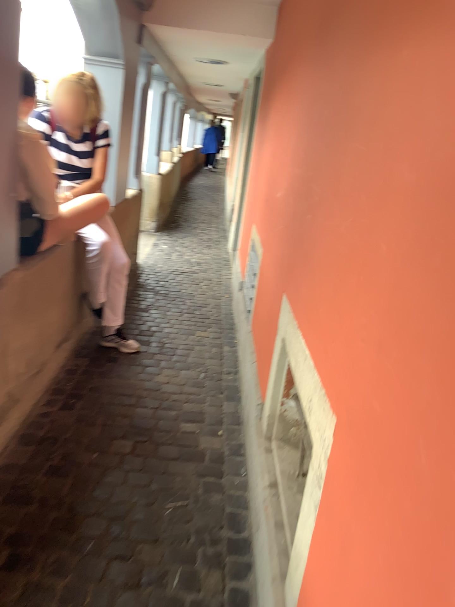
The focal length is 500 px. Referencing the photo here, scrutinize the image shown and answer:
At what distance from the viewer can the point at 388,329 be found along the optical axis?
30.7 inches

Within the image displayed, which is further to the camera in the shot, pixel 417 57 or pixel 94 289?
pixel 94 289

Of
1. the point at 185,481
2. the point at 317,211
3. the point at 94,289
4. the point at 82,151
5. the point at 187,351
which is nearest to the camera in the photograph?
the point at 317,211

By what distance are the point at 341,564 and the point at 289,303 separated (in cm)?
92

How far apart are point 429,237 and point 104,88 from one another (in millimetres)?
3256

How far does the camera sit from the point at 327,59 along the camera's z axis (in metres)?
1.48

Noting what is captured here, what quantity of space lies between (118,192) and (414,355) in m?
3.42

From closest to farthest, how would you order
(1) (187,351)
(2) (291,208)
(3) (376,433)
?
(3) (376,433), (2) (291,208), (1) (187,351)

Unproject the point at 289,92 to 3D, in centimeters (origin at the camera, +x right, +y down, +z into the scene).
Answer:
(28, -92, 228)

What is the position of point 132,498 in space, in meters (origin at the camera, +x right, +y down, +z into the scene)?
(-0.34, 0.74, 1.85)

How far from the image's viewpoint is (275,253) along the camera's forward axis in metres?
2.39

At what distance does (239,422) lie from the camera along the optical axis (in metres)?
2.42

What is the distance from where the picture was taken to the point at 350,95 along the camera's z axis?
47.0 inches

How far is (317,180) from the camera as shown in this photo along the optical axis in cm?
146

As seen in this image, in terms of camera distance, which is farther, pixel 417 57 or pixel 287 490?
pixel 287 490

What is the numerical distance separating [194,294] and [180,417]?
77.5 inches

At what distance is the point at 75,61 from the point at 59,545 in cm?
213

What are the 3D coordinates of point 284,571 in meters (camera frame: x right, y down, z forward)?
(0.16, 0.78, 1.42)

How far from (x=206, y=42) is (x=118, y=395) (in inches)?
121

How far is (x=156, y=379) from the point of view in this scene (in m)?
2.76

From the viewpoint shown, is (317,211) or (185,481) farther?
(185,481)

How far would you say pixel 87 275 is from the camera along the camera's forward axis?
2895 millimetres

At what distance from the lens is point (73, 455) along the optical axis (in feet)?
6.71
